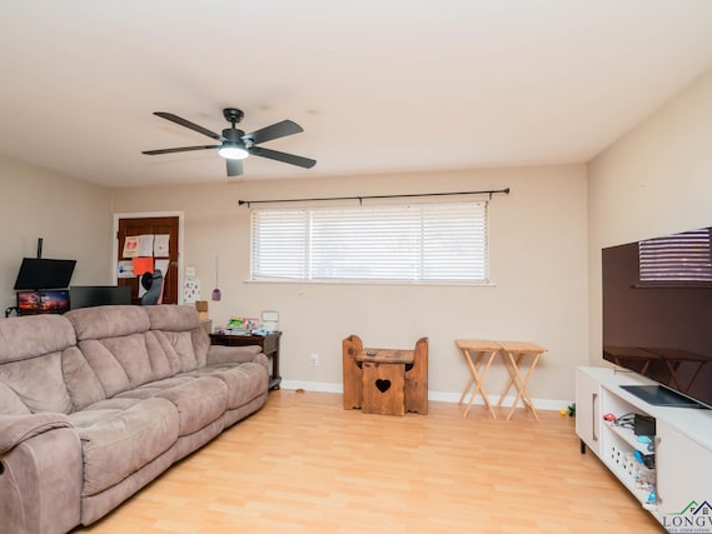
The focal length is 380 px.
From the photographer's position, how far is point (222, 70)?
7.17 ft

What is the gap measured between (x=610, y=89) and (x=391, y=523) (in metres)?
2.86

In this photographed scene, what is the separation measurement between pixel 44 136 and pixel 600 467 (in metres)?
5.01

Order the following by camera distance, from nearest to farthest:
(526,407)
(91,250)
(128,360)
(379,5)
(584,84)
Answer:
1. (379,5)
2. (584,84)
3. (128,360)
4. (526,407)
5. (91,250)

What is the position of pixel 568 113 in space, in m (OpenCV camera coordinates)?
(1.51, -1.10, 2.76)

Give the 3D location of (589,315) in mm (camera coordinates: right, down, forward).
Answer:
(2318, 483, 3855)

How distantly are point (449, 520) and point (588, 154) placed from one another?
3.32m

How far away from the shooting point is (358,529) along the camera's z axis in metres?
1.99

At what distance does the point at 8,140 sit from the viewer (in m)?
3.25

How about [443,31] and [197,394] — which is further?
[197,394]

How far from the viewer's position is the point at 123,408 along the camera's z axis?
253cm

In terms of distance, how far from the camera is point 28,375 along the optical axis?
238 centimetres

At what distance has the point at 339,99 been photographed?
2.55 meters

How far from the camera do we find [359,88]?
240cm

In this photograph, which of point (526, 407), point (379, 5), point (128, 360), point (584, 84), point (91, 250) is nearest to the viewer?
point (379, 5)

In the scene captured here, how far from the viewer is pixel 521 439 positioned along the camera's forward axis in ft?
10.4

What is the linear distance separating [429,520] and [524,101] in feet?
8.62

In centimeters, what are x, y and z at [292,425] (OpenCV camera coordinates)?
(-56, 140, 336)

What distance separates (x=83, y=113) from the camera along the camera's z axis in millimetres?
2738

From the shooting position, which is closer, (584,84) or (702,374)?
(702,374)

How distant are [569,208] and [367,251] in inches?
83.8

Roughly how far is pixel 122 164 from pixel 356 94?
285 centimetres

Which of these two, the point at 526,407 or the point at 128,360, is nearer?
the point at 128,360
